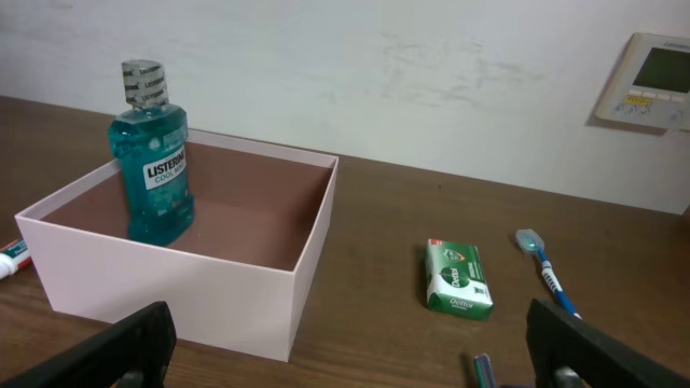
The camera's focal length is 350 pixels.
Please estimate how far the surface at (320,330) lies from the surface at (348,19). 44.5 centimetres
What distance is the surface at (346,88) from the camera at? 57.6 centimetres
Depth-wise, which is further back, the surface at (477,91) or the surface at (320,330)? the surface at (477,91)
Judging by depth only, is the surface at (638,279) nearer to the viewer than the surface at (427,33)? yep
